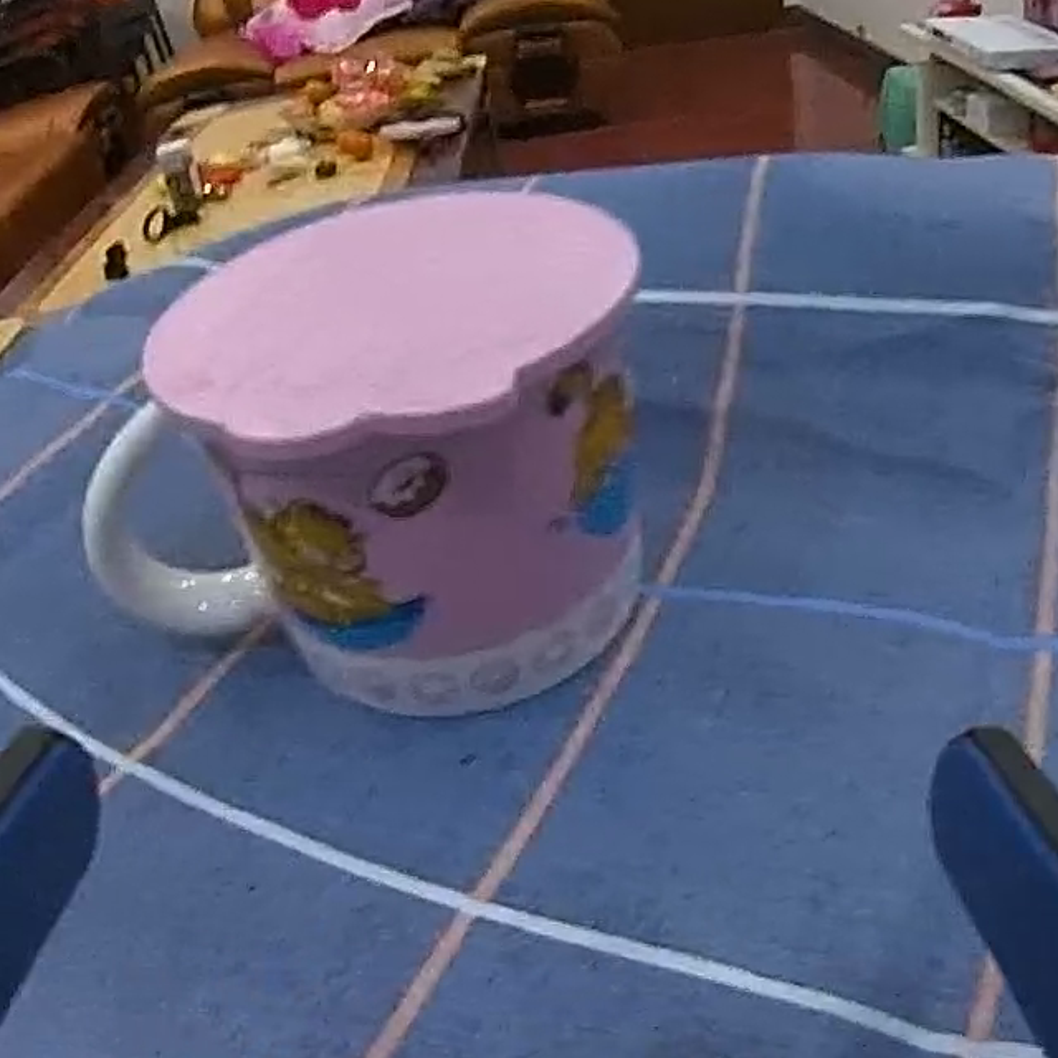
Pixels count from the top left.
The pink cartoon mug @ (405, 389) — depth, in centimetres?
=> 16.6 centimetres
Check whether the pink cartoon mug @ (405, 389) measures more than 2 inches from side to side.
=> yes
